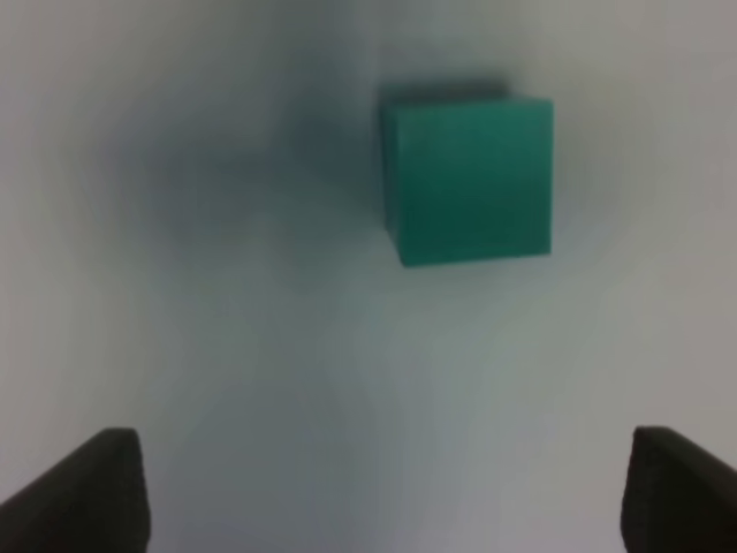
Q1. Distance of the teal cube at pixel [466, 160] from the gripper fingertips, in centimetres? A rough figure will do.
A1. approximately 7 centimetres

